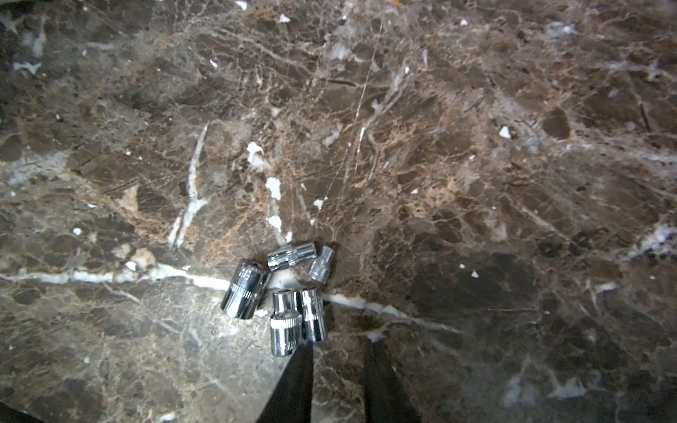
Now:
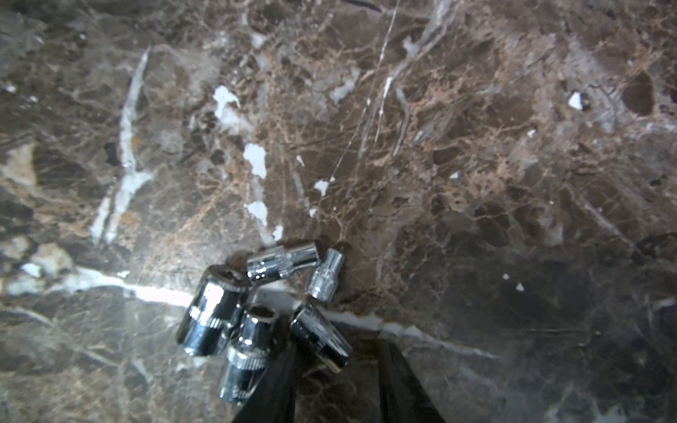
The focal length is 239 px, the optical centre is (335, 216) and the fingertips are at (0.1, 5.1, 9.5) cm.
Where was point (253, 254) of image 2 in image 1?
[271, 251]
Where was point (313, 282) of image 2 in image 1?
[312, 268]
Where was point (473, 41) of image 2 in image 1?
[422, 98]
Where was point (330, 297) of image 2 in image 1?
[325, 280]
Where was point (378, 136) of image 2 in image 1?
[357, 167]
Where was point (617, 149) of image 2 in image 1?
[544, 165]
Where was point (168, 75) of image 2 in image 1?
[219, 137]
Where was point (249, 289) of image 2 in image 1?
[268, 273]
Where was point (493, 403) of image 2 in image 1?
[461, 371]
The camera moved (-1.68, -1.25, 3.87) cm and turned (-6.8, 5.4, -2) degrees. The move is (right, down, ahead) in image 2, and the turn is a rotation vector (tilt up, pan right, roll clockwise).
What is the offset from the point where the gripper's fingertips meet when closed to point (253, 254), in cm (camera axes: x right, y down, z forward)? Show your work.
Match in image 1: (271, 251)
Lens distortion: small
With the camera's turn undone = (271, 251) rotated by (6.8, -5.4, 2) degrees = (246, 220)
Shift in y = 220 - 254 = -34 px
Pixels from centre = 220 - 216 = 4 px
Depth = (focal length * move down - pixels from centre * move ahead) / shift = (239 * (-1.25) - 4 * 3.87) / (-34) = (-298.75 - 15.48) / (-34) = -314.23 / (-34) = 9.2 cm
Right of the camera = (x - centre x) * depth / focal length = (253 - 335) * 9.2 / 239 = -3.2 cm
Down from the camera = (y - centre y) * depth / focal length = (254 - 216) * 9.2 / 239 = 1.5 cm
From the fingertips = (right, down, depth) - fingertips = (-3.2, 1.5, 9.2) - (0.1, 5.1, 9.5) = (-3.3, -3.6, -0.3) cm
Between the fingers? no
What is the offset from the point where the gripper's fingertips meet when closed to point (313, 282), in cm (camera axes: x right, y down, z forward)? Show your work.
Match in image 1: (312, 268)
Lens distortion: small
With the camera's turn undone = (312, 268) rotated by (6.8, -5.4, 2) degrees = (288, 238)
Shift in y = 238 - 282 = -44 px
Pixels from centre = 238 - 216 = 22 px
Depth = (focal length * move down - pixels from centre * move ahead) / shift = (239 * (-1.25) - 22 * 3.87) / (-44) = (-298.75 - 85.14) / (-44) = -383.89 / (-44) = 8.7 cm
Right of the camera ≈ -0.8 cm
Down from the camera ≈ 2.2 cm
From the fingertips = (right, down, depth) - fingertips = (-0.8, 2.2, 8.7) - (0.1, 5.1, 9.5) = (-0.9, -2.9, -0.8) cm
Between the fingers? no
